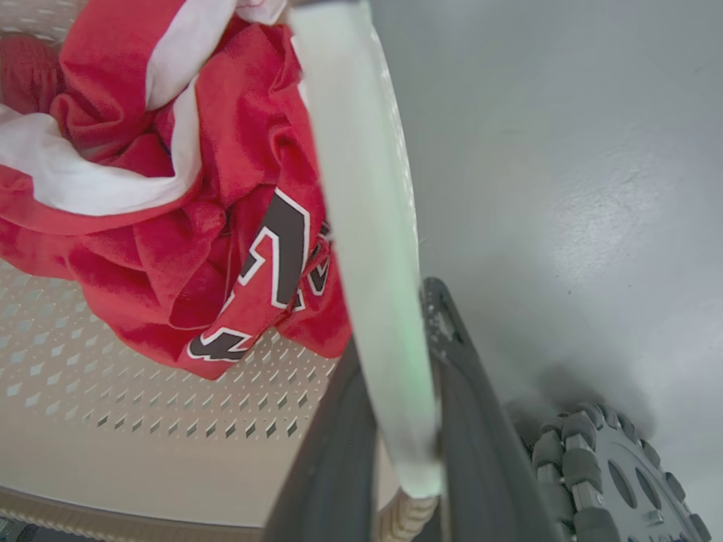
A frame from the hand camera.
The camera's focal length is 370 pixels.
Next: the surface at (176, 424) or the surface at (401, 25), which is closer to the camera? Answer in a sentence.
It looks like the surface at (401, 25) is nearer.

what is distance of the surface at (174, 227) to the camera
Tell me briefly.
Looks like 195 millimetres.

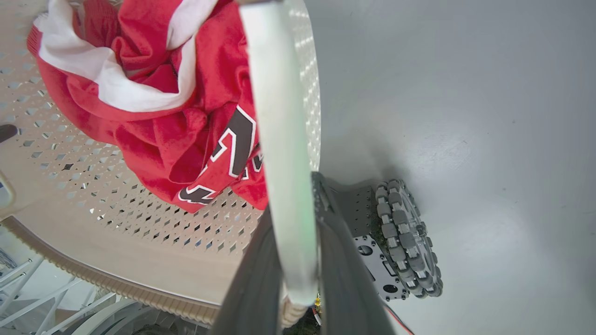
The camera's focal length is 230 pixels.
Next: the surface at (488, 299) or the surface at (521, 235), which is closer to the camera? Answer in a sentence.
It looks like the surface at (521, 235) is nearer.

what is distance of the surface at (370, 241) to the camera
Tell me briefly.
Looks like 322 millimetres.

